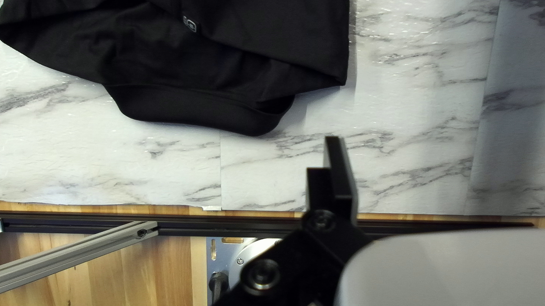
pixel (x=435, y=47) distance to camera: 42.4 cm
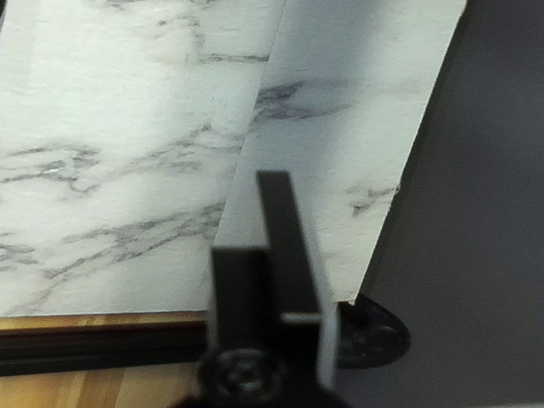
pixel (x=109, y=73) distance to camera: 50.3 cm
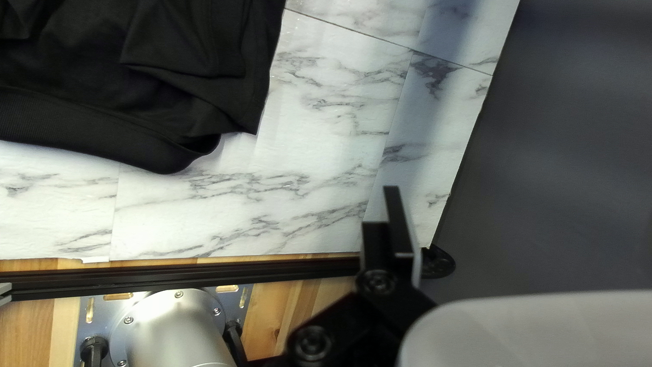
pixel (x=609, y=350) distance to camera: 6.5 cm
